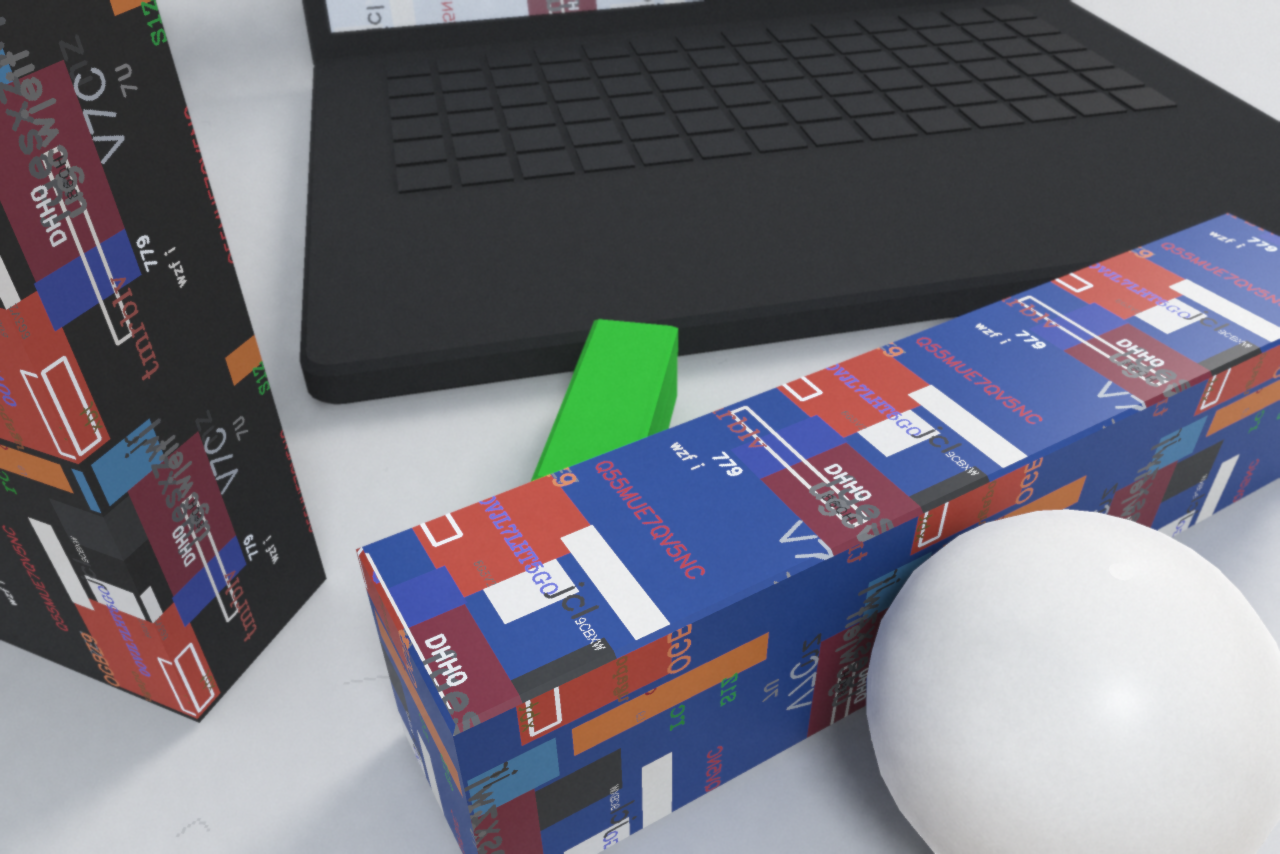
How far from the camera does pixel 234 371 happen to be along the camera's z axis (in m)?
0.17

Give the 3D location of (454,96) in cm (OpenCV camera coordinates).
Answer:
(-6.6, -11.7, 37.3)

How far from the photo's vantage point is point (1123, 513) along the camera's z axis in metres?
0.20

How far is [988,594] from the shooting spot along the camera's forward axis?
13.8 centimetres

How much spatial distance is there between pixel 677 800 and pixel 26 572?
0.12 m

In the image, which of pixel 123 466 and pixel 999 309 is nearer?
pixel 123 466

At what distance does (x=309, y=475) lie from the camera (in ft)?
0.78

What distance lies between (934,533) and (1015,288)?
0.14 meters

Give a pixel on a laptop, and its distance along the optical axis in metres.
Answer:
[728,172], 0.325 metres

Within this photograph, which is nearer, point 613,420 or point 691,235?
point 613,420

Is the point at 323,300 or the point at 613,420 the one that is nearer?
the point at 613,420

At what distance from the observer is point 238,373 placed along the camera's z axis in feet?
0.56

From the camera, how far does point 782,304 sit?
0.875ft

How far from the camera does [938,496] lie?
160 mm

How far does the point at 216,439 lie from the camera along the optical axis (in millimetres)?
171

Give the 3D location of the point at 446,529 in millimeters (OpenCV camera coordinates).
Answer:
(-29, 15, 156)

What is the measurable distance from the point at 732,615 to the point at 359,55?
335mm

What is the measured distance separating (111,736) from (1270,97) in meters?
0.43
